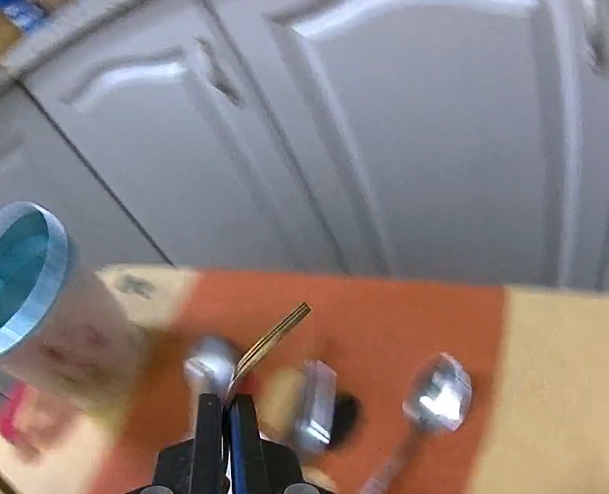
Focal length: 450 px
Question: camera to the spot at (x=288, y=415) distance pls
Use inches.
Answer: 10.5 in

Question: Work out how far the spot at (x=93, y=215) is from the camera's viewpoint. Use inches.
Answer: 33.0 in

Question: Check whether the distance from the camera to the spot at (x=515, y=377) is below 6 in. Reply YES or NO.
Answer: NO

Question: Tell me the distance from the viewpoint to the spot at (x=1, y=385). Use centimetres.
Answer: 64.5 cm

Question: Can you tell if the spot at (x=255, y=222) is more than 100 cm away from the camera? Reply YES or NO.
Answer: NO

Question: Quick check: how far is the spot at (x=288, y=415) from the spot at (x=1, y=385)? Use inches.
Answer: 26.4 in

